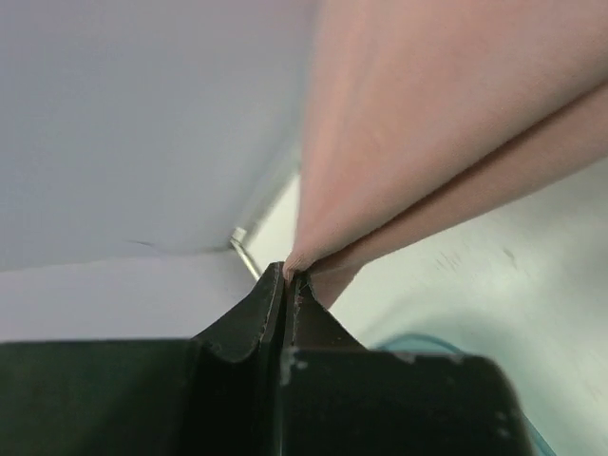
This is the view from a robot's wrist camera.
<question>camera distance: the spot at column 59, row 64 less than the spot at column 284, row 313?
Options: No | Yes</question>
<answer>No</answer>
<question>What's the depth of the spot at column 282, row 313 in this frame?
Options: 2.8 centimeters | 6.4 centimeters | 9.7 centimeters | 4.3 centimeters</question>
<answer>9.7 centimeters</answer>
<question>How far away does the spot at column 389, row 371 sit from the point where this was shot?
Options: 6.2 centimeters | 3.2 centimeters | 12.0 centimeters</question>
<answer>3.2 centimeters</answer>
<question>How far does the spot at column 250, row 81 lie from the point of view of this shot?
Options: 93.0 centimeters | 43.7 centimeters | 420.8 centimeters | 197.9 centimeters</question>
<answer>43.7 centimeters</answer>
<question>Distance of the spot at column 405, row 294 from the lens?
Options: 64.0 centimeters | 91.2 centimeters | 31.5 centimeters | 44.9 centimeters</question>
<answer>44.9 centimeters</answer>
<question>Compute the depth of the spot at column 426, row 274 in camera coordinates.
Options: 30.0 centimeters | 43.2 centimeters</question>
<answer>43.2 centimeters</answer>
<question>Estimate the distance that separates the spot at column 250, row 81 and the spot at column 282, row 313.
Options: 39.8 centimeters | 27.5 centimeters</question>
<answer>39.8 centimeters</answer>
